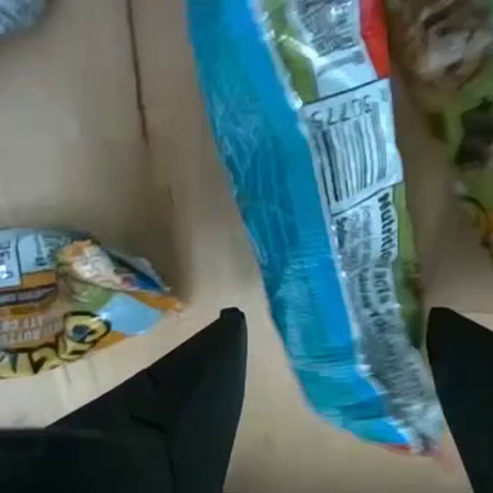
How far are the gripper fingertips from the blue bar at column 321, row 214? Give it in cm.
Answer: 4.1cm.
